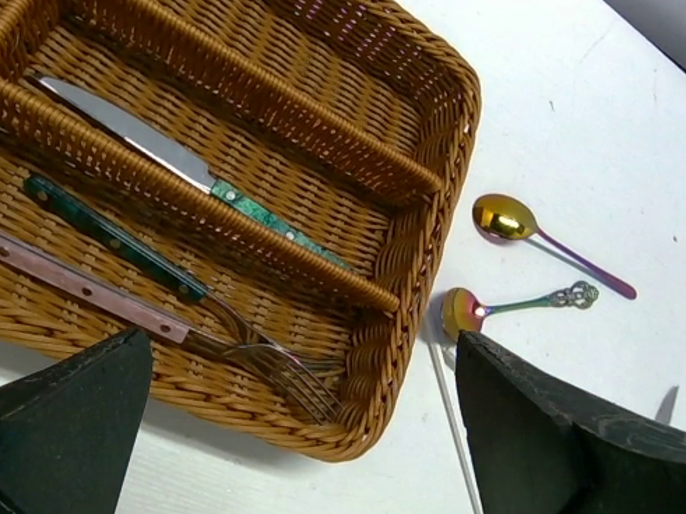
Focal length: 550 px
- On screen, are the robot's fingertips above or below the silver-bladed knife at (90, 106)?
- Below.
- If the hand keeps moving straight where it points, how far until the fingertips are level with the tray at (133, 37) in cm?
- 23.7 cm.
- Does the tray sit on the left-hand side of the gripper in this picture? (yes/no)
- Yes.
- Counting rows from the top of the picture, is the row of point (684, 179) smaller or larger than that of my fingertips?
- Smaller.
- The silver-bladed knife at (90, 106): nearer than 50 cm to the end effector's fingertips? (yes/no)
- Yes.
